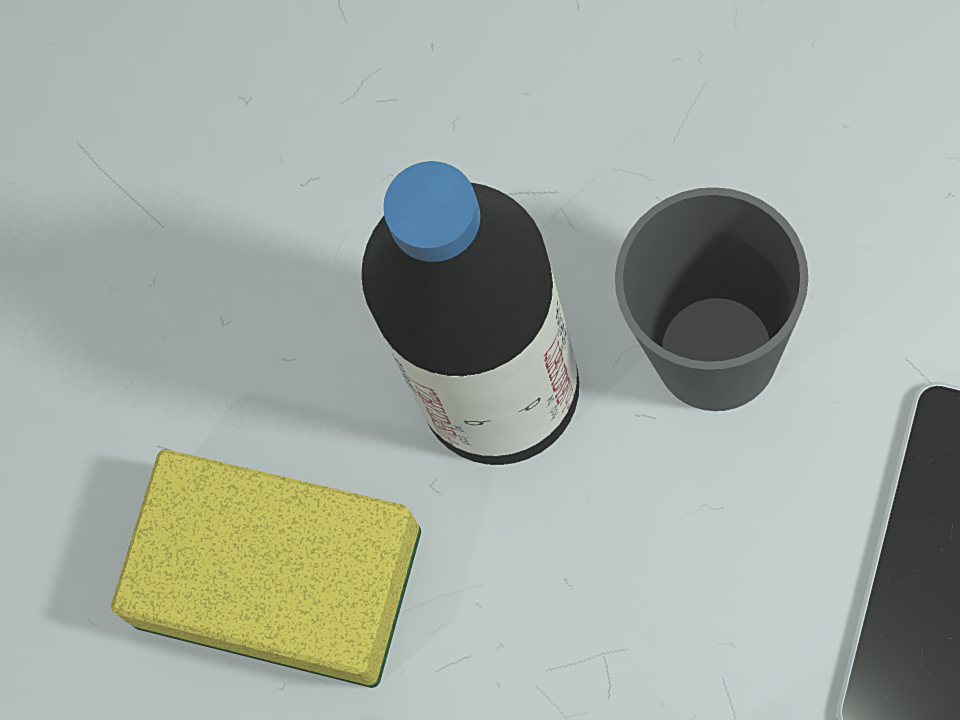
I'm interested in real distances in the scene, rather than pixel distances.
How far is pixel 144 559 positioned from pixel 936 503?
0.308 m

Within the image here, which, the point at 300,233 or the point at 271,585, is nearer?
the point at 271,585

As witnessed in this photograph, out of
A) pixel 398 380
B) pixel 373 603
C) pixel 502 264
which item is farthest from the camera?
pixel 398 380

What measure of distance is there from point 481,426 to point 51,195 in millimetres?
236

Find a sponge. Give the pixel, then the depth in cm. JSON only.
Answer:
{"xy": [268, 567], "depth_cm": 90.4}

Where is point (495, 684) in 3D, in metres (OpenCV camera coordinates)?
(0.006, 0.127, 0.916)

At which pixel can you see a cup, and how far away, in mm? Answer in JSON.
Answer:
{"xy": [712, 293], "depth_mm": 944}

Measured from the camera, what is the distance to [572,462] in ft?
3.080

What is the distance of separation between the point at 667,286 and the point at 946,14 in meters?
0.176

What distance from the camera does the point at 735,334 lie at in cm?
94.2

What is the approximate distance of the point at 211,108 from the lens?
1.003 metres

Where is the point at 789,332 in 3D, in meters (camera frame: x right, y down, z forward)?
(0.112, -0.010, 0.851)

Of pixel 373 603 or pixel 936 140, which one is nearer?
pixel 373 603

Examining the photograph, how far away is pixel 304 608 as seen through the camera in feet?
2.943

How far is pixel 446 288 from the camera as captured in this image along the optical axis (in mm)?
779

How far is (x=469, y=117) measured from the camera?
0.988m

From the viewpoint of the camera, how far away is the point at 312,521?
90.7cm

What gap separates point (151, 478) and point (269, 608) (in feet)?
0.237

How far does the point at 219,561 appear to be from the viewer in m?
0.907
